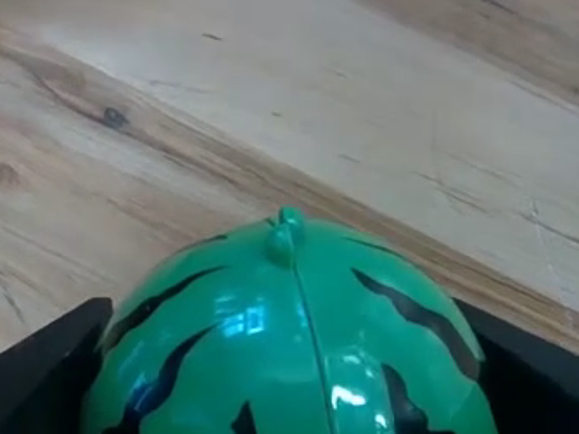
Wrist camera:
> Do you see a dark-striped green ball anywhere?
yes
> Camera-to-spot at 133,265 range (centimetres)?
12.0 centimetres
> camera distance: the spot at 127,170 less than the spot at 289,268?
no
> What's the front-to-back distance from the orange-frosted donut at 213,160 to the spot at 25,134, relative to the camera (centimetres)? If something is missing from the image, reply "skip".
skip
